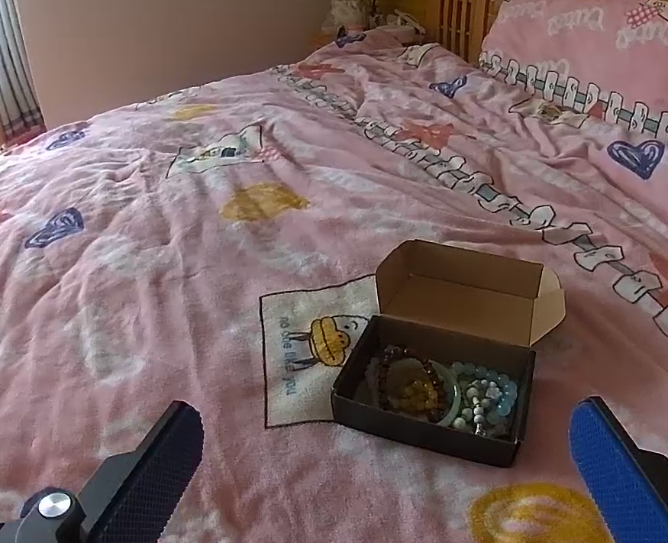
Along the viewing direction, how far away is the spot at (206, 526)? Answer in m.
Around 0.311 m.
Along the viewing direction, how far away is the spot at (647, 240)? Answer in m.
Around 0.522 m.
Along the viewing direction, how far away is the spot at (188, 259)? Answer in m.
Around 0.581 m.
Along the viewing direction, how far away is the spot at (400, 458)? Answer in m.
Around 0.337 m.
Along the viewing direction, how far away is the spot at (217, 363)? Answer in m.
Around 0.428 m.
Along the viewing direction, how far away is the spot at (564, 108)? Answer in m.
Around 0.897 m.
